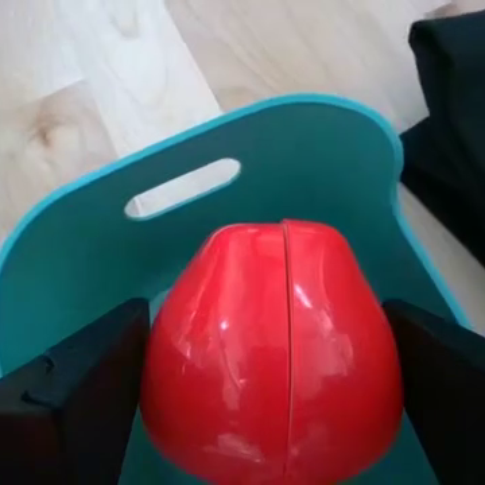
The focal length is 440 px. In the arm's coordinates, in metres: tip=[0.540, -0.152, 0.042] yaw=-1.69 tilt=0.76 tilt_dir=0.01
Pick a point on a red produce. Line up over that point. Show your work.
Red produce: at (268, 353)
Going straight down, the gripper lands at: (272, 322)
Gap right in the picture ~ 0.000 m
Gap up in the picture ~ -0.012 m
Picture right, in the arm's axes = (cos(yaw), sin(yaw)) = (cos(-1.69), sin(-1.69)) = (-0.119, -0.993)
Picture up, in the arm's axes = (-sin(yaw), cos(yaw)) = (0.993, -0.119)
Move = gap right * picture right + gap up * picture up = 0.000 * (-0.119, -0.993) + (-0.012) * (0.993, -0.119) = (-0.012, 0.001) m
Goal = tip + move = (0.540, -0.152) + (-0.012, 0.001) = (0.528, -0.151) m
Distance to move = sqrt((-0.012)**2 + 0.001**2) = 0.012 m
Lined up before moving (within 0.02 m)? 0.012 < 0.02, so yes
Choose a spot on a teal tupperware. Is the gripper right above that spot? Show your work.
Teal tupperware: at (54, 243)
Going straight down, the gripper lands at: (272, 322)
Gap right in the picture ~ -0.052 m
Gap up in the picture ~ 0.017 m
Picture right, in the arm's axes = (cos(yaw), sin(yaw)) = (cos(-1.69), sin(-1.69)) = (-0.119, -0.993)
Picture up, in the arm's axes = (-sin(yaw), cos(yaw)) = (0.993, -0.119)
Move = gap right * picture right + gap up * picture up = -0.052 * (-0.119, -0.993) + 0.017 * (0.993, -0.119) = (0.023, 0.050) m
Goal = tip + move = (0.540, -0.152) + (0.023, 0.050) = (0.563, -0.102) m
Distance to move = sqrt(0.023**2 + 0.050**2) = 0.055 m
Lined up (within 0.02 m)? 0.055 >= 0.02, so no
